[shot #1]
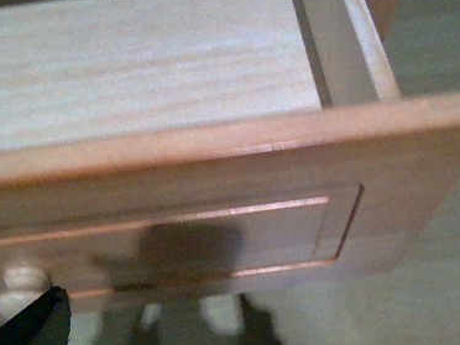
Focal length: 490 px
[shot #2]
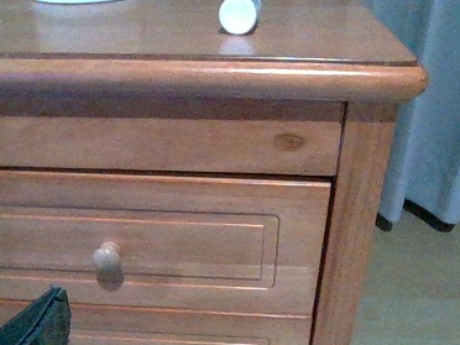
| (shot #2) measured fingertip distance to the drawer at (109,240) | 0.35 m. |
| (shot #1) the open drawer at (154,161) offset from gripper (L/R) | Left 0.03 m. |
